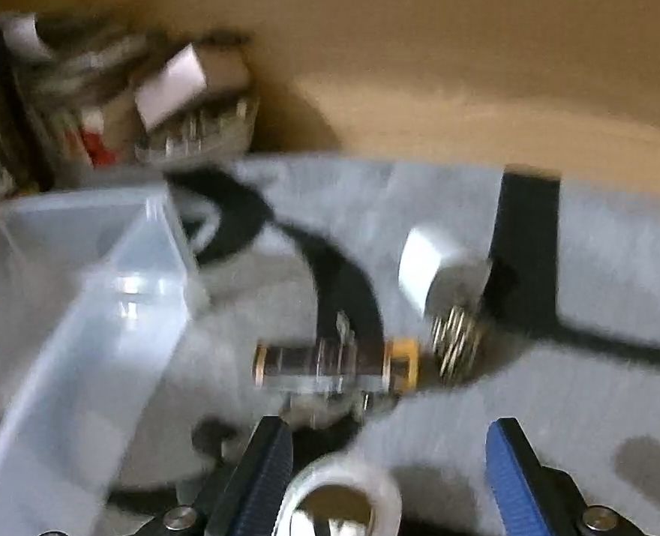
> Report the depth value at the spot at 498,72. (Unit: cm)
31.8 cm
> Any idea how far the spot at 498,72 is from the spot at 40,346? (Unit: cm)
38.0 cm
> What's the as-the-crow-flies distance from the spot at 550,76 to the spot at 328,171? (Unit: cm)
18.7 cm
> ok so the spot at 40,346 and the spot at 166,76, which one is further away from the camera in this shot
the spot at 166,76
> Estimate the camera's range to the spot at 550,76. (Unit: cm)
30.3 cm
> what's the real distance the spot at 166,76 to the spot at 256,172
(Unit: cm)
11.1 cm
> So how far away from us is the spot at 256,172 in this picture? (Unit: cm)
35.1 cm
